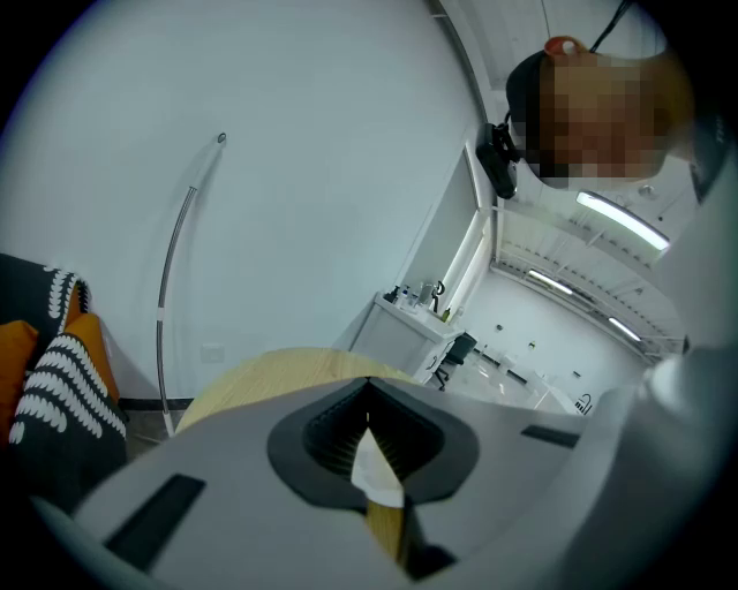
Is the point at (x=386, y=358) more remote from the camera than the point at (x=345, y=199)?
yes

Quick one: the point at (x=521, y=219) or the point at (x=443, y=226), which is farther out from the camera? Answer in a sentence.
The more distant is the point at (x=521, y=219).

Looking at this photo, what's the depth of the point at (x=294, y=335)? Tell me briefly.
About 2.6 ft.

What's the depth of the point at (x=467, y=315) in this frame? Answer in a sentence.
The camera is 14.4 ft from the point at (x=467, y=315).

camera to the point at (x=488, y=332) distance pls
Tell me briefly.
Maybe 13.4 ft.

